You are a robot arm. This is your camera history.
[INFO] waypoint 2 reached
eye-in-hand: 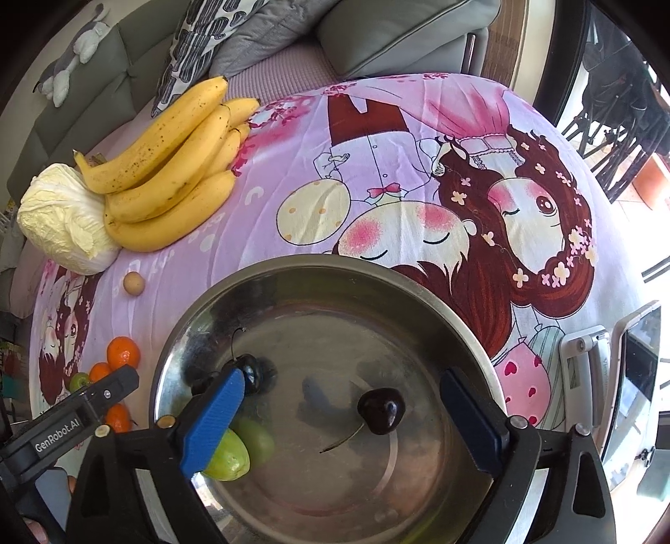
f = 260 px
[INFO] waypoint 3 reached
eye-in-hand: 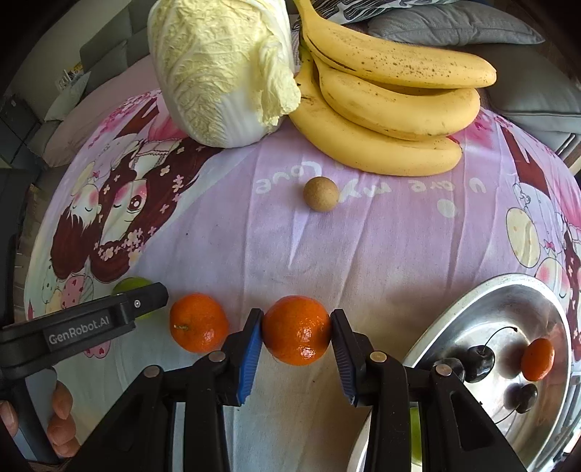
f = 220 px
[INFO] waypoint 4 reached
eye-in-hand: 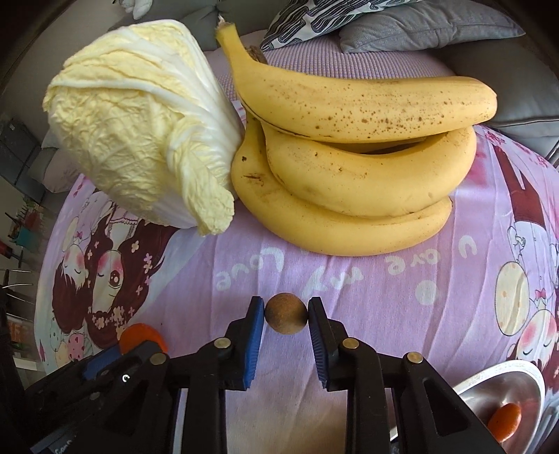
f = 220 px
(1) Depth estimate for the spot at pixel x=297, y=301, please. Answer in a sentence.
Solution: The z-distance from the camera to the spot at pixel x=297, y=301 is 0.119 meters.
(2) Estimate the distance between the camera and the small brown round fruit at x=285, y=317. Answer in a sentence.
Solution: Along the camera's viewing axis, the small brown round fruit at x=285, y=317 is 0.115 meters out.
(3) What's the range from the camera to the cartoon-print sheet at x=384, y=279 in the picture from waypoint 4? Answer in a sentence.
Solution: From where the picture was taken, the cartoon-print sheet at x=384, y=279 in the picture from waypoint 4 is about 0.138 meters away.
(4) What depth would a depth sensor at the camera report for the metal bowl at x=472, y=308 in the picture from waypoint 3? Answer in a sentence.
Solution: The depth of the metal bowl at x=472, y=308 in the picture from waypoint 3 is 0.104 meters.
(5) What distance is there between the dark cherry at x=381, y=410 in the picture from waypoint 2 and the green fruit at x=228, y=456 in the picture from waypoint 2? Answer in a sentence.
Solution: The real-world distance between the dark cherry at x=381, y=410 in the picture from waypoint 2 and the green fruit at x=228, y=456 in the picture from waypoint 2 is approximately 0.097 meters.
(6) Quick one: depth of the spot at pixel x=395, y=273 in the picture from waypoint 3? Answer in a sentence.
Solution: The picture puts the spot at pixel x=395, y=273 in the picture from waypoint 3 at a depth of 0.139 meters.
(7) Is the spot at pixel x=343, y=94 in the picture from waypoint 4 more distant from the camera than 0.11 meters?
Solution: No
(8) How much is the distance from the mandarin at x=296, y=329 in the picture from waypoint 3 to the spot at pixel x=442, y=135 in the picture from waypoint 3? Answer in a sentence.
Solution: The real-world distance between the mandarin at x=296, y=329 in the picture from waypoint 3 and the spot at pixel x=442, y=135 in the picture from waypoint 3 is approximately 0.175 meters.
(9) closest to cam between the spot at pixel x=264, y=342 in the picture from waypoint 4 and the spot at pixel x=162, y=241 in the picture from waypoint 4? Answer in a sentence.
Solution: Comparing the spot at pixel x=264, y=342 in the picture from waypoint 4 and the spot at pixel x=162, y=241 in the picture from waypoint 4, the smaller distance from the camera belongs to the spot at pixel x=264, y=342 in the picture from waypoint 4.
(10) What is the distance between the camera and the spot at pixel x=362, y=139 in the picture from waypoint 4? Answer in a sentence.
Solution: Relative to the camera, the spot at pixel x=362, y=139 in the picture from waypoint 4 sits at a depth of 0.095 meters.
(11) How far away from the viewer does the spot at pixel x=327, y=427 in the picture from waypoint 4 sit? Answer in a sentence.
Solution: The distance between the lens and the spot at pixel x=327, y=427 in the picture from waypoint 4 is 0.107 meters.
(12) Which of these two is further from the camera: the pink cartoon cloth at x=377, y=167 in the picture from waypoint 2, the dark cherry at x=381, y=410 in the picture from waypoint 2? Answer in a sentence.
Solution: Between the pink cartoon cloth at x=377, y=167 in the picture from waypoint 2 and the dark cherry at x=381, y=410 in the picture from waypoint 2, the more distant from the lens is the pink cartoon cloth.
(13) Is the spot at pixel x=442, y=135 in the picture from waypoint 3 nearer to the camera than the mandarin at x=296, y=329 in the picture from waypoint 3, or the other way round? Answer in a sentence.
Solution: Comparing how far the mandarin at x=296, y=329 in the picture from waypoint 3 and the spot at pixel x=442, y=135 in the picture from waypoint 3 are from the camera, the nearer is the mandarin at x=296, y=329 in the picture from waypoint 3.
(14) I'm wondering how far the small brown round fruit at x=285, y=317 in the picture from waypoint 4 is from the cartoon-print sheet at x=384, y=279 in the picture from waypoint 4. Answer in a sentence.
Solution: The straight-line distance between the cartoon-print sheet at x=384, y=279 in the picture from waypoint 4 and the small brown round fruit at x=285, y=317 in the picture from waypoint 4 is 0.075 meters.
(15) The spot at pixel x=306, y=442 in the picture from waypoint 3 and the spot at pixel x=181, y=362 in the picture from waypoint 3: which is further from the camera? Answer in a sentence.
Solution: Seen from the camera, of the spot at pixel x=306, y=442 in the picture from waypoint 3 and the spot at pixel x=181, y=362 in the picture from waypoint 3 the further one is the spot at pixel x=181, y=362 in the picture from waypoint 3.
